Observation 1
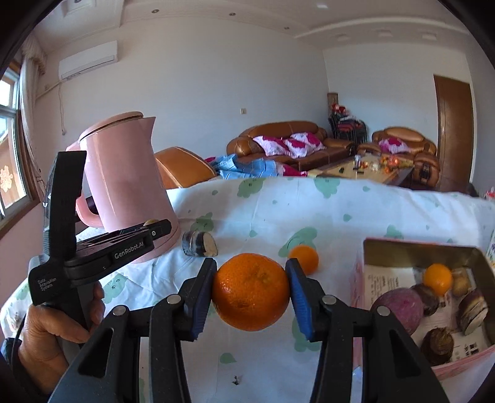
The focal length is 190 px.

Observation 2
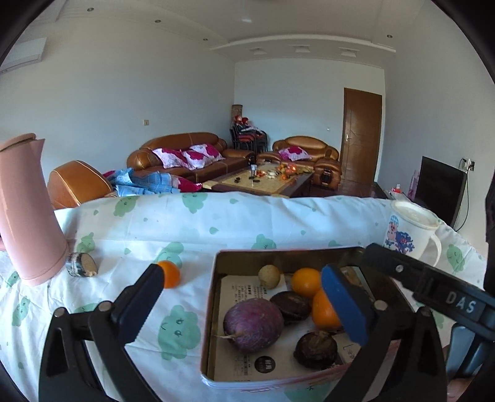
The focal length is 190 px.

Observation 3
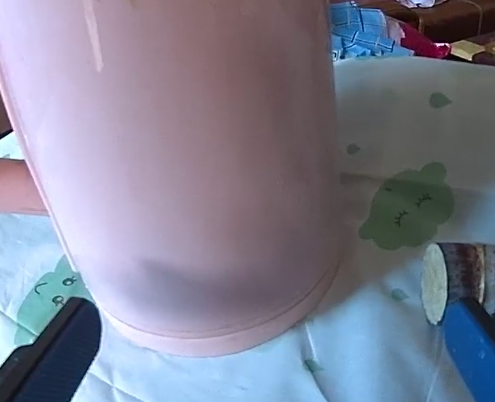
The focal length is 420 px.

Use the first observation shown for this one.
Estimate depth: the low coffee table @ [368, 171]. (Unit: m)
1.471
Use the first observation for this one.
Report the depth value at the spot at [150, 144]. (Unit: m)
0.265
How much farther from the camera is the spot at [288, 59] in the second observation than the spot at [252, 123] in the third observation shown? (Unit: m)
3.120
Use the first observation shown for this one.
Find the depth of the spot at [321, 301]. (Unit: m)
0.072
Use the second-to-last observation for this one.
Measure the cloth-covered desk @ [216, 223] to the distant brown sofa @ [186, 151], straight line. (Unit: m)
2.518
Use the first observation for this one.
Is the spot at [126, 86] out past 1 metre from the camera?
Yes
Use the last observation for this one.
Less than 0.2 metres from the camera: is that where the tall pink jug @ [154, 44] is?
Yes
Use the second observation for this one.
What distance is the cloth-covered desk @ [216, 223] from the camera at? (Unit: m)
0.301
